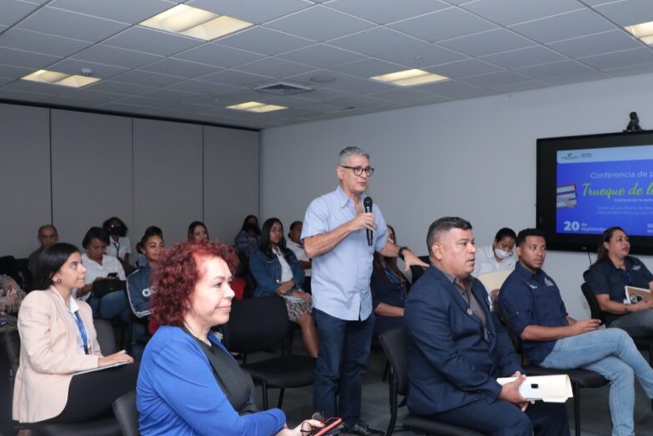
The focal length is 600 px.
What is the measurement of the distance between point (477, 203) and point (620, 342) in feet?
13.9

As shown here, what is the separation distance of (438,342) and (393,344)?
42 centimetres

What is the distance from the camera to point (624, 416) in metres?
3.25

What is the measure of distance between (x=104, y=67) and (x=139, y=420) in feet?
15.8

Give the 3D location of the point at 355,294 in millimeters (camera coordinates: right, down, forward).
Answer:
(176, 452, 3541)

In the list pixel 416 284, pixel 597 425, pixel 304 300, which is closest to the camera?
pixel 416 284

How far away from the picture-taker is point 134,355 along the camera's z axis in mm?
4411

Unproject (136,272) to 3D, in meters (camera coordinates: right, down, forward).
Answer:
(-1.42, 0.41, 4.53)

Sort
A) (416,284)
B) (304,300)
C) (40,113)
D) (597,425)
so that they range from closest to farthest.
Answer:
(416,284)
(597,425)
(304,300)
(40,113)

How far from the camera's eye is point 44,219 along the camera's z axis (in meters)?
8.08

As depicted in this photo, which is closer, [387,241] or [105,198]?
[387,241]

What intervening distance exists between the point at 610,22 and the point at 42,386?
4.39 meters

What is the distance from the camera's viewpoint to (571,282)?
6.68 m

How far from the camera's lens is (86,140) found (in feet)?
27.6

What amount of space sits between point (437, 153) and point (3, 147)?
5537mm

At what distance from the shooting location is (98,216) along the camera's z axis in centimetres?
852

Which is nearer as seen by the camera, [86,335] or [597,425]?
[86,335]

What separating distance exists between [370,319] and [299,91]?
3.90 metres

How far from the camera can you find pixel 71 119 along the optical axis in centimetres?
828

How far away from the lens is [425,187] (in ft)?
26.2

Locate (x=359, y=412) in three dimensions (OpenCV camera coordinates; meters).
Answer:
(0.21, 1.25, 3.79)

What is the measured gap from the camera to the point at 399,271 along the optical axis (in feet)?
18.7

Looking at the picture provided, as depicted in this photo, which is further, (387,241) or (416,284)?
(387,241)
